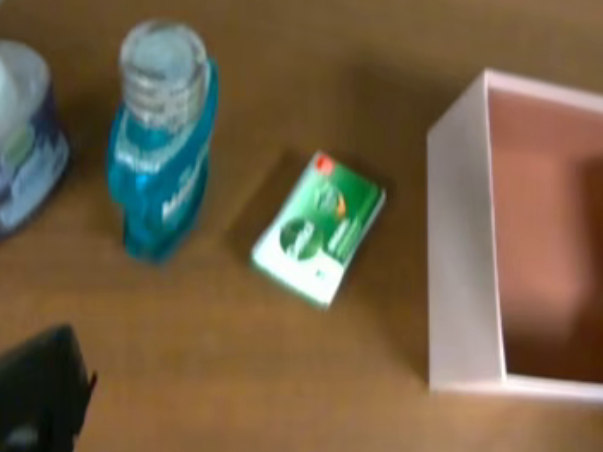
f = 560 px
Next: overall length of the green-and-white soap carton near <304, 250>. Answer in centimetres. Tell me briefly.

I'd guess 8.8 centimetres.

Of the green-and-white soap carton near <304, 250> and the teal mouthwash bottle near <158, 148>, which has the smaller depth? Tell me briefly.

The teal mouthwash bottle, it seems.

Can the hand, opened 3 centimetres, get around the green-and-white soap carton near <304, 250>?

no

How far is the green-and-white soap carton near <304, 250> from the teal mouthwash bottle near <158, 148>? Answer in centimetres. Tell me briefly.

Just about 13.7 centimetres.

